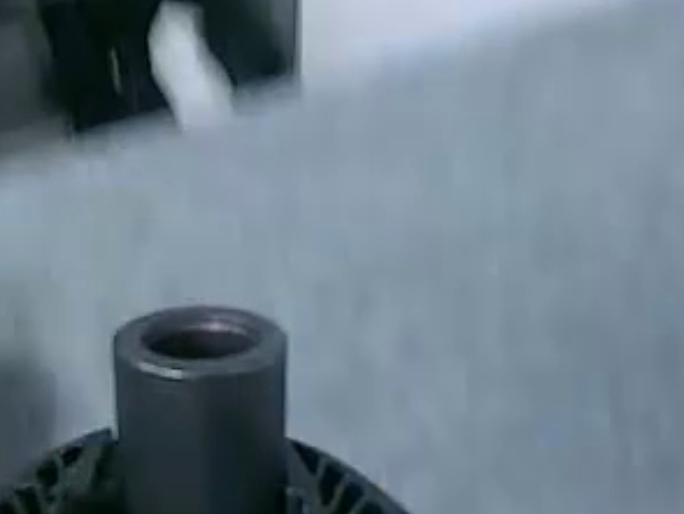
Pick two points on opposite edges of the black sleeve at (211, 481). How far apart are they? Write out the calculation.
Physical size ≈ 1.9 cm
Opposite edges: (122, 481), (287, 481)
Apparent size = 287 - 122 = 165 px
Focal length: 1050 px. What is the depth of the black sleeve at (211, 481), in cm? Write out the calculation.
Distance from the camera = focal length × physical size / apparent size = 1050 × 1.9 / 165 = 12.1 cm
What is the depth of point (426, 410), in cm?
42.2
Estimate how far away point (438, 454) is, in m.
0.41
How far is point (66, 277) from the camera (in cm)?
47.0
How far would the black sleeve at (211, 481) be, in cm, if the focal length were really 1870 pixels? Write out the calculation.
Distance from the camera = focal length × physical size / apparent size = 1870 × 1.9 / 165 = 21.5 cm
